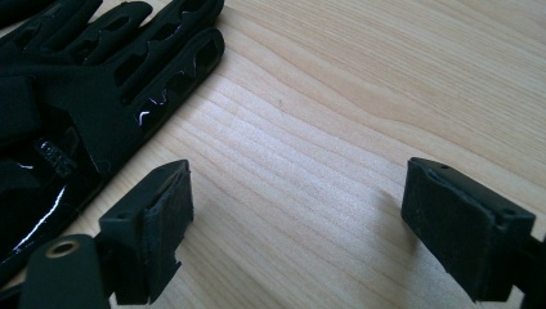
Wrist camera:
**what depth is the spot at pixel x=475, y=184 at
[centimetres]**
around 6.9 cm

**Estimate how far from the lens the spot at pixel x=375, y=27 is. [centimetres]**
around 15.5 cm

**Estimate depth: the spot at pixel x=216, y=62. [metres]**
around 0.140 m

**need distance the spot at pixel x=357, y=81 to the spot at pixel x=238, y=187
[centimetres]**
around 7.7 cm

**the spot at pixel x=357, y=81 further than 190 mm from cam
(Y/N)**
N

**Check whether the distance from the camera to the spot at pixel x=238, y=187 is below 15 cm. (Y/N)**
Y

